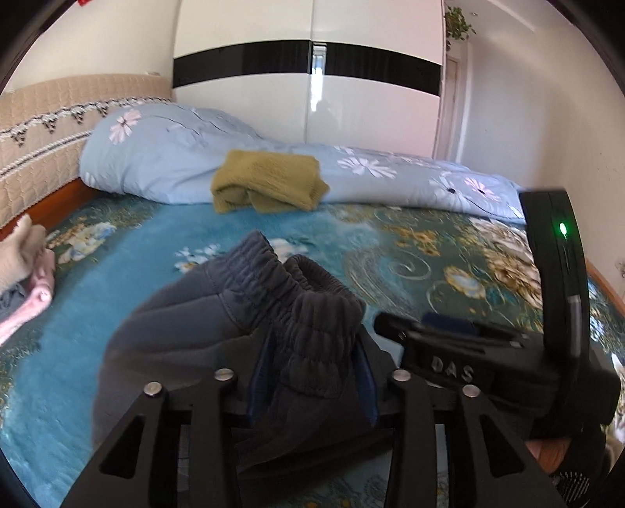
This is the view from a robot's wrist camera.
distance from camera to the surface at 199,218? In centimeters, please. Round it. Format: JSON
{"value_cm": 52}
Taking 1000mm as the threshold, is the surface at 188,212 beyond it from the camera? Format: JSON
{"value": false}
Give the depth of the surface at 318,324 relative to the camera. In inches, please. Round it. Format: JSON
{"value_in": 4}
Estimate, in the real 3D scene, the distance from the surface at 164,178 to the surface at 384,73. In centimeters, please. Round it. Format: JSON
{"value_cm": 164}
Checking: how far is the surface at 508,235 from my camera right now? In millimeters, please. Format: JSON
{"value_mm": 525}
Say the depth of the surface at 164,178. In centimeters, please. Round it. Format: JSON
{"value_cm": 59}
